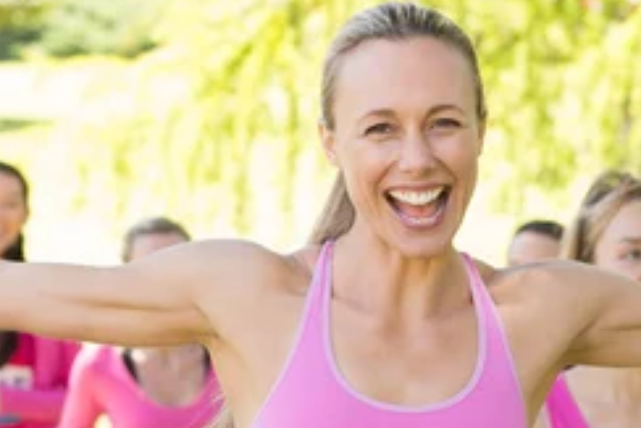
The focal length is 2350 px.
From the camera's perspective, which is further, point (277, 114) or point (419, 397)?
point (277, 114)

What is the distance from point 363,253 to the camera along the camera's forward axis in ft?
10.2

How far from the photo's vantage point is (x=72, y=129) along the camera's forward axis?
9.87 meters

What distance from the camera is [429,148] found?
9.69ft

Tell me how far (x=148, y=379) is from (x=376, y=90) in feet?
11.0

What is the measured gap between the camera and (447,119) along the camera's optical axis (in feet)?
9.80

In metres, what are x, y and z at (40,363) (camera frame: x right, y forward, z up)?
(-0.81, 6.77, -0.43)

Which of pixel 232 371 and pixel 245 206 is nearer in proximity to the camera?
pixel 232 371

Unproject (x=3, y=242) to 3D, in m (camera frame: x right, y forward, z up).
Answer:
(-0.91, 6.75, -0.08)

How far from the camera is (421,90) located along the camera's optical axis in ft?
9.75

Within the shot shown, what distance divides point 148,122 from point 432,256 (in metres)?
6.69

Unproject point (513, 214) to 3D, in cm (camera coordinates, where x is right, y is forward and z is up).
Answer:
(79, 963, 0)

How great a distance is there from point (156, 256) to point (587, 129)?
21.4 ft

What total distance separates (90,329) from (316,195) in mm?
7719

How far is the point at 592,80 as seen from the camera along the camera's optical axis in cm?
947

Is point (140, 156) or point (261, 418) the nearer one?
point (261, 418)

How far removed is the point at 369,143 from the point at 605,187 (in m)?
1.60

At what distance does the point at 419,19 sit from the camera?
9.99 ft

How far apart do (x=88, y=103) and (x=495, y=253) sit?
330 inches

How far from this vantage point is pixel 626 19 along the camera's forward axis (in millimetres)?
9853

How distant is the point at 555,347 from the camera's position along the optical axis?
3105mm
